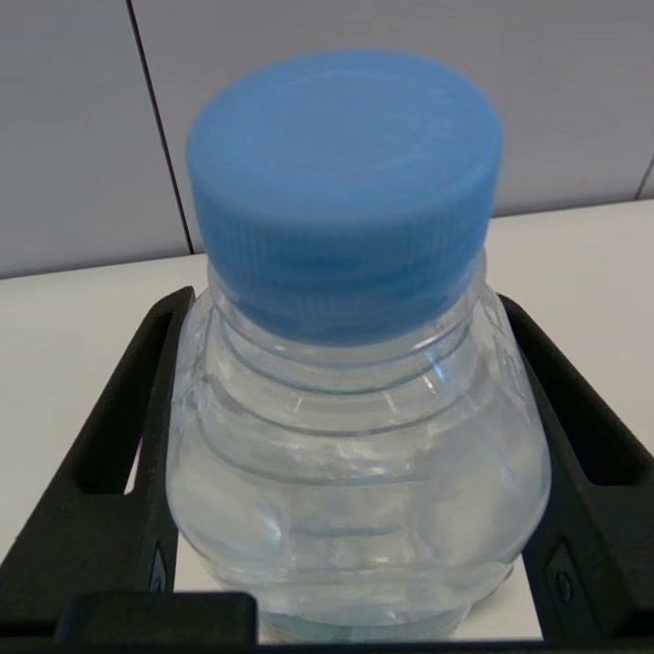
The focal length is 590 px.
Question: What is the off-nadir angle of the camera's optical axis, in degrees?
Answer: 42 deg.

